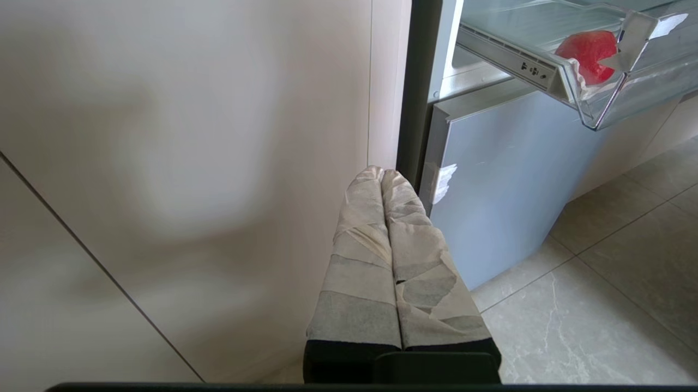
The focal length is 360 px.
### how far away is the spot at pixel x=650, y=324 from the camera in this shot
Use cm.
~114.6 cm

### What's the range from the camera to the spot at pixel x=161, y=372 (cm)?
~75.6 cm

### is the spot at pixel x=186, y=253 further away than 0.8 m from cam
No

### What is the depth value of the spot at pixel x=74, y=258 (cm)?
~48.4 cm

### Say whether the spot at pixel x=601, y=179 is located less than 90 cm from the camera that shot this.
No

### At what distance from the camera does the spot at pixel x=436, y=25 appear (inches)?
~20.7 in

